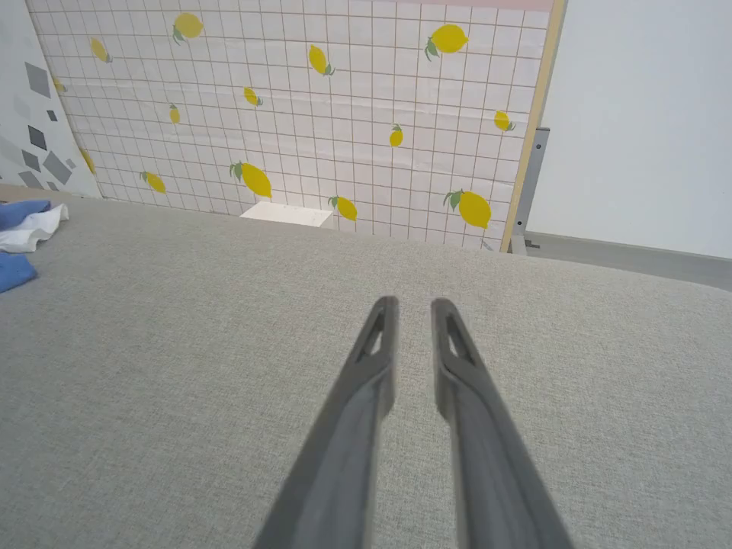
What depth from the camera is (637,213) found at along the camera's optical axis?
0.96 m

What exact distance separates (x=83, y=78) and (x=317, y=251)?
41.05 inches

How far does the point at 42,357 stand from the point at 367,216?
0.79 metres

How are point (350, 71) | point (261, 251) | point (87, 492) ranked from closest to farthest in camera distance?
point (87, 492) → point (261, 251) → point (350, 71)

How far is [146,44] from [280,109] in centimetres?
35.8

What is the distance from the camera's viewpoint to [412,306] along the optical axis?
1.144ft

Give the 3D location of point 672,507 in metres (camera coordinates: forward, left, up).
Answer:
(0.198, -0.178, -0.136)

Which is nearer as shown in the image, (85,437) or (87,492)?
(87,492)

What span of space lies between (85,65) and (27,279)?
928 millimetres

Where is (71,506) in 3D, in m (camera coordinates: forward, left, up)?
(0.220, 0.165, -0.130)

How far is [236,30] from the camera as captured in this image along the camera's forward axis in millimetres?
852

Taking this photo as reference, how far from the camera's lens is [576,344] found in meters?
0.31

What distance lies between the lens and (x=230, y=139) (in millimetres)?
1009

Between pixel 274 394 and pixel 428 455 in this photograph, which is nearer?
pixel 428 455

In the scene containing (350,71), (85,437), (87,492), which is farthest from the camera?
(350,71)

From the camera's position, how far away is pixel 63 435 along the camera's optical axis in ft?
0.83

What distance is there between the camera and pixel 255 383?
0.28 metres

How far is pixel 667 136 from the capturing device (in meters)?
0.84

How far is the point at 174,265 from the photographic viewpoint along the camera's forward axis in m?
0.41

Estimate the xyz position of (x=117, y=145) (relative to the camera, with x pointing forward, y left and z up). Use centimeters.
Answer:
(113.4, 70.9, 37.1)

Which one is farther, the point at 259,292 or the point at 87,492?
the point at 259,292

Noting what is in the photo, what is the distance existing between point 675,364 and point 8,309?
578mm

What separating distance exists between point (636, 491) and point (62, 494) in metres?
0.34
